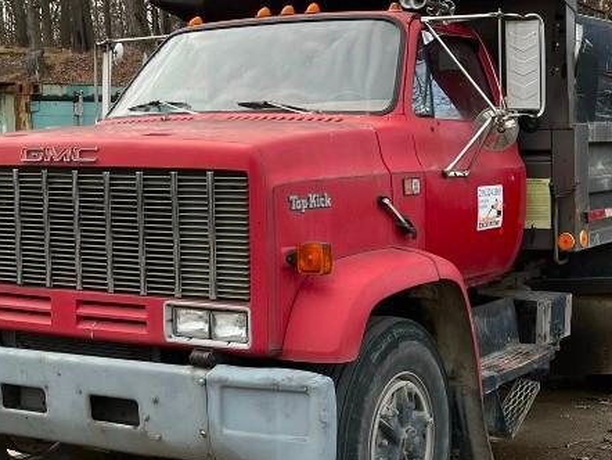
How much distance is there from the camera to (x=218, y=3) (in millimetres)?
6938

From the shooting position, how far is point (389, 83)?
5.31 m

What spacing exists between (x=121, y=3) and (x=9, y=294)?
34.7 m

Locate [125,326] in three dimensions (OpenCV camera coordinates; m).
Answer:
(-0.71, 0.38, 4.54)

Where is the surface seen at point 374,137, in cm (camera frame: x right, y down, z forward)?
(30, -40, 492)

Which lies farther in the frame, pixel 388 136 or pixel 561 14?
pixel 561 14

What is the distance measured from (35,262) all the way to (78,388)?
653 millimetres

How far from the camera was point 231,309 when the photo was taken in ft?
14.0

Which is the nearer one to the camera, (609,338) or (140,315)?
(140,315)

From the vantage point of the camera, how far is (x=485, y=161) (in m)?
5.78

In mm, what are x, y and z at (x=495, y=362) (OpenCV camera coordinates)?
(966, 676, 5675)

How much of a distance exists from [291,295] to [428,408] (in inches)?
37.9

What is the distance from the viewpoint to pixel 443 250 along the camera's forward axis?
5339 mm

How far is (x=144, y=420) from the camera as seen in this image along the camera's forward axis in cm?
429

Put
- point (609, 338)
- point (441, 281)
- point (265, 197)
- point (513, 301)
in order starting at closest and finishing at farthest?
point (265, 197), point (441, 281), point (513, 301), point (609, 338)

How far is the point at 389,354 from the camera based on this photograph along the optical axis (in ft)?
14.9

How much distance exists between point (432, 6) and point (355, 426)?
2409 millimetres

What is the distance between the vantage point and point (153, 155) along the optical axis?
4.40 metres

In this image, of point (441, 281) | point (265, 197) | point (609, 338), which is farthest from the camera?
point (609, 338)

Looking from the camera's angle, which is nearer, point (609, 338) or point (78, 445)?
point (78, 445)

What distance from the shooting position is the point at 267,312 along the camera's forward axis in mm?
4206

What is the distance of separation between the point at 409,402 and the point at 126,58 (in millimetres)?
20411

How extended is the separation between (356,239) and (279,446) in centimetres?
102
